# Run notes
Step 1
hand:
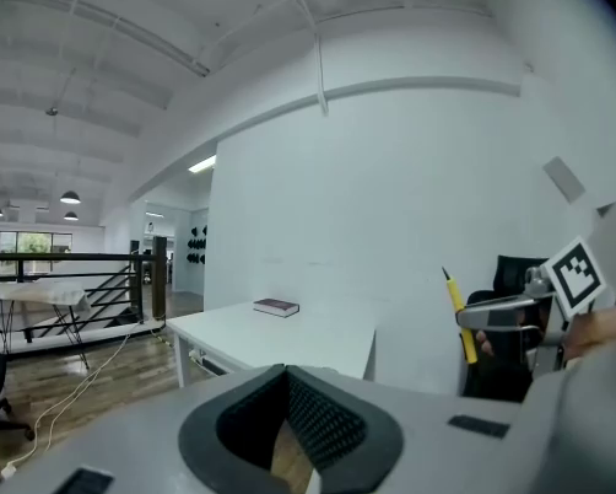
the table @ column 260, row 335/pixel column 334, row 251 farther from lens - pixel column 334, row 251
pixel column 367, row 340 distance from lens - 0.694 metres
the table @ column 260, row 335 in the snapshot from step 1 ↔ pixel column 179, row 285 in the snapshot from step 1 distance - 5.435 metres
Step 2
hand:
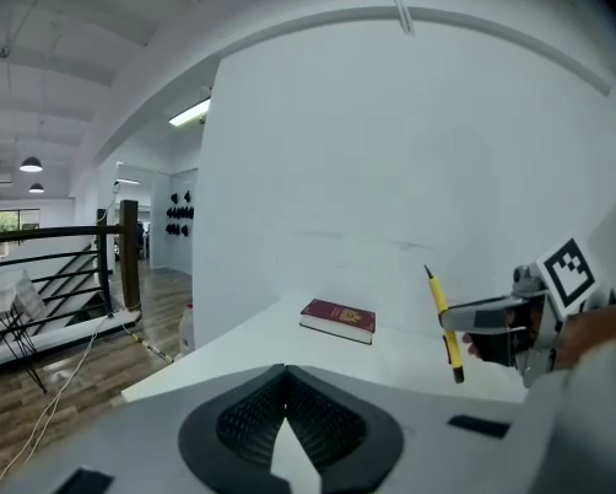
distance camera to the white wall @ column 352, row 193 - 0.649 metres
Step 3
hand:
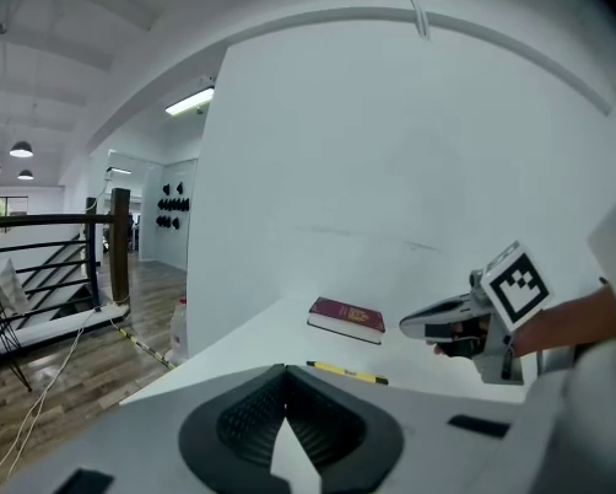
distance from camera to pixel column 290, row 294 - 0.709 metres
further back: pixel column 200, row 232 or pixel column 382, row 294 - pixel column 200, row 232
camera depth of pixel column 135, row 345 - 1.017 metres
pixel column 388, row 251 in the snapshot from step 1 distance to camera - 0.905 metres
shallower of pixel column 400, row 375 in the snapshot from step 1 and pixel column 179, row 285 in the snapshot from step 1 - pixel column 400, row 375 in the snapshot from step 1
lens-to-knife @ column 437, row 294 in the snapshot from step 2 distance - 0.215 metres
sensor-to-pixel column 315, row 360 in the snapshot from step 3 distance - 0.363 metres
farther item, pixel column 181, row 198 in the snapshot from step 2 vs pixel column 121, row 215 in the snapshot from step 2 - pixel column 181, row 198 in the snapshot from step 2
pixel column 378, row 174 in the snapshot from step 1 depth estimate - 0.963 metres
